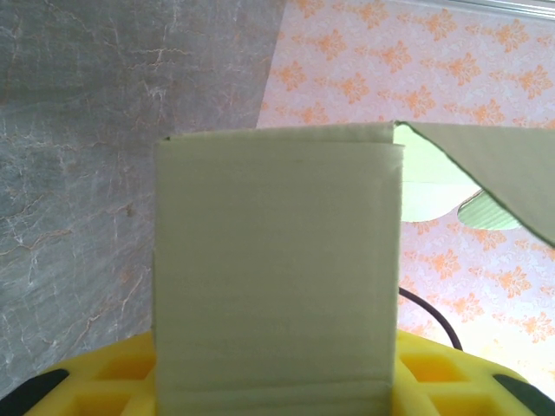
Prompt: Length of the straight line joining the surface at (156, 380) and the surface at (65, 348)?
(A) 24.6 cm
(B) 13.8 cm
Response: (A)

Prompt: Length of the straight line joining the surface at (466, 35) and the surface at (348, 146)?
(A) 70.9 cm
(B) 103.6 cm
Response: (A)

Prompt: Length of the straight line joining the surface at (91, 186) and the surface at (341, 32)?
(A) 58.1 cm
(B) 13.3 cm
(C) 6.4 cm
(D) 27.8 cm
Response: (A)

Prompt: is the surface at (156, 380) closer than 4 cm to the camera
(A) Yes
(B) No
Response: (B)

Prompt: What's the z-distance of the surface at (98, 135) from the camera?
(A) 89.6 cm
(B) 35.7 cm
(C) 56.5 cm
(D) 22.5 cm
Response: (D)

Prompt: The surface at (65, 348): more than 50 cm from the lens or not?
(A) No
(B) Yes
Response: (A)

Prompt: Would you say the surface at (341, 32) sits under 38 cm away from the camera?
(A) Yes
(B) No
Response: (B)

Prompt: What's nearer the camera in this picture, the surface at (466, 35) or the surface at (348, 146)?
(A) the surface at (466, 35)
(B) the surface at (348, 146)
Response: (B)

